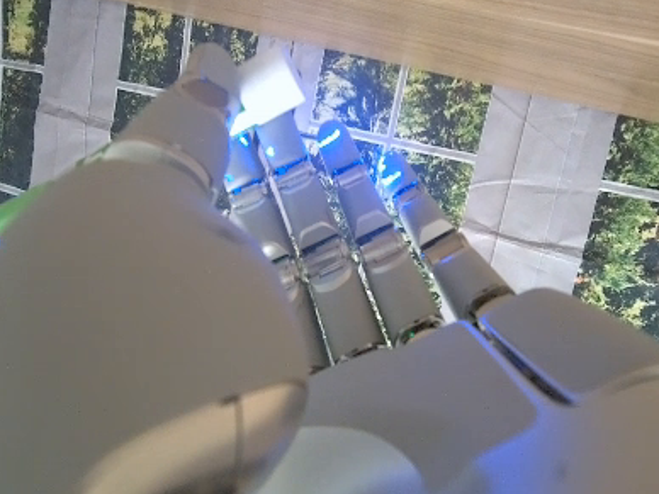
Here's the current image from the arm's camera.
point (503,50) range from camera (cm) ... 37.2
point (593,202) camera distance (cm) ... 44.4
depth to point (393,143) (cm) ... 50.8
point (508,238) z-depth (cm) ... 47.1
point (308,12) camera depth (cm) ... 43.0
